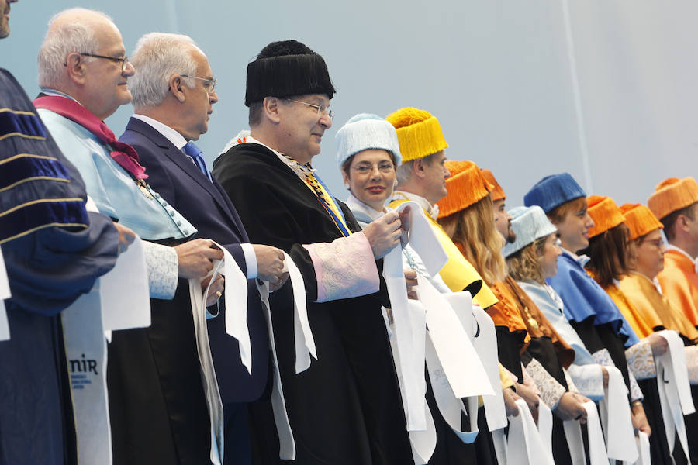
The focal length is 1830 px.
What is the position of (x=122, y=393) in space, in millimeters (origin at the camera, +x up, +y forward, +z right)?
(-428, 4882, -602)

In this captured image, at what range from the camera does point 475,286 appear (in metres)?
8.03

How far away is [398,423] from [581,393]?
10.8 ft

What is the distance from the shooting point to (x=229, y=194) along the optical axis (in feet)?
20.9

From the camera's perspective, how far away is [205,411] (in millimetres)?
5186

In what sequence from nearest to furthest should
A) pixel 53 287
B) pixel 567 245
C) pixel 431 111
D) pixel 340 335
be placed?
1. pixel 53 287
2. pixel 340 335
3. pixel 567 245
4. pixel 431 111

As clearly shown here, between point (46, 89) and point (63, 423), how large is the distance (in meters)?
1.34

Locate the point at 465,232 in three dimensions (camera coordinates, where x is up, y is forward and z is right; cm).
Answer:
(0, 892, 57)

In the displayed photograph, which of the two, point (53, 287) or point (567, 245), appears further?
point (567, 245)

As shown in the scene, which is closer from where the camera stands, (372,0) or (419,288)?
(419,288)

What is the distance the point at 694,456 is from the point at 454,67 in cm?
382

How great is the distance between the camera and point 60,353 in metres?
4.14

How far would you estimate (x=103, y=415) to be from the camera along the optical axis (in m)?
4.15

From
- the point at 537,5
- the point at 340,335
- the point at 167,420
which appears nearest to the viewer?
the point at 167,420

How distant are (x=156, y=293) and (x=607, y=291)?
7.27m

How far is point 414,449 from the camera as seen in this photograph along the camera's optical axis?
6.45 meters

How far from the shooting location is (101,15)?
526cm

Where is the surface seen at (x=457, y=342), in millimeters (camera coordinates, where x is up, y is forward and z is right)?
(-408, 6825, 403)

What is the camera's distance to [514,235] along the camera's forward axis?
993 cm

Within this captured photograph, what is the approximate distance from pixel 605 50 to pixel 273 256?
12.8 metres

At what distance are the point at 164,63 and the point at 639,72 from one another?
512 inches

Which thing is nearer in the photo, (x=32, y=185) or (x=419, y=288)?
(x=32, y=185)

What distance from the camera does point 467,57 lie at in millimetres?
14474
